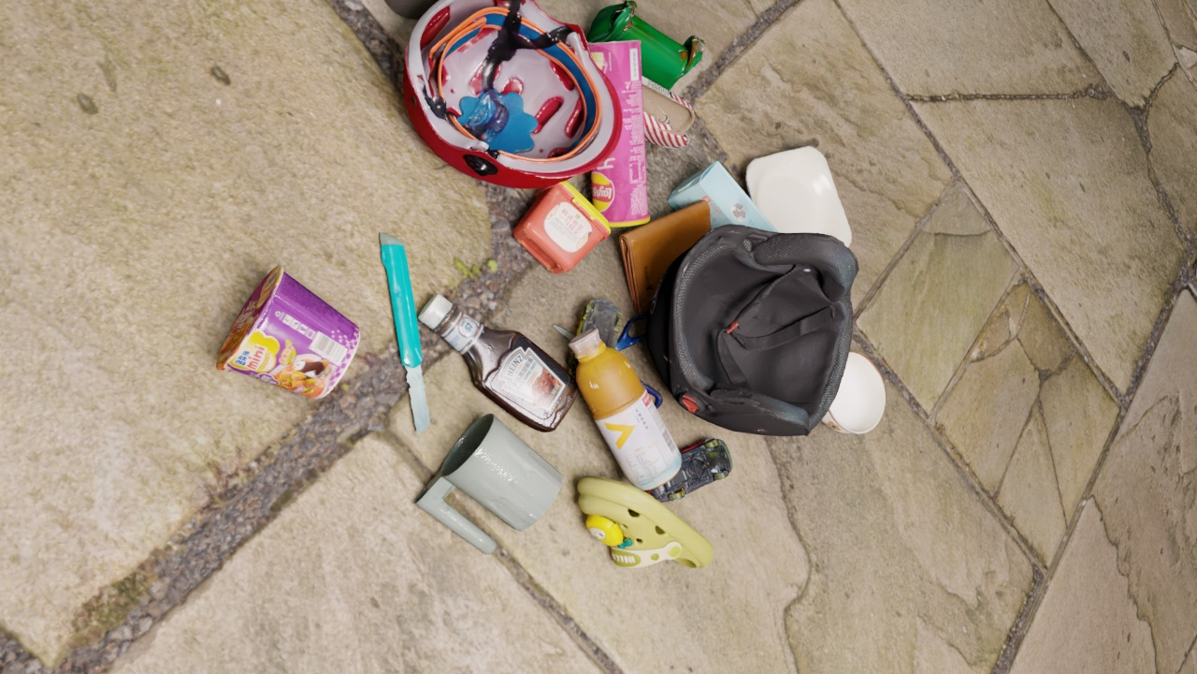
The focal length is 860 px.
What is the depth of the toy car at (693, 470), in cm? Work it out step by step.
Edge pixels: (647, 491), (729, 453)
Real size across the view ≈ 11.0 cm
Size in pixels = √((729 − 647)² + (491 − 453)²) = 90 px
Depth = focal length × real size / size in pixels = 860 × 11.0 / 90 = 105.1 cm
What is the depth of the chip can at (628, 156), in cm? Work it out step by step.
Edge pixels: (611, 42), (621, 227)
Real size across the view ≈ 22.0 cm
Size in pixels = √((621 − 611)² + (227 − 42)²) = 185 px
Depth = focal length × real size / size in pixels = 860 × 22.0 / 185 = 102.3 cm
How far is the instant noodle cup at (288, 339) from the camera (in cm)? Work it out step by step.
Edge pixels: (240, 310), (339, 380)
Real size across the view ≈ 11.7 cm
Size in pixels = √((339 − 240)² + (380 − 310)²) = 121 px
Depth = focal length × real size / size in pixels = 860 × 11.7 / 121 = 83.2 cm
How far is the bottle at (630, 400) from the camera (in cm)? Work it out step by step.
Edge pixels: (584, 332), (662, 485)
Real size across the view ≈ 19.2 cm
Size in pixels = √((662 − 584)² + (485 − 332)²) = 172 px
Depth = focal length × real size / size in pixels = 860 × 19.2 / 172 = 96.0 cm
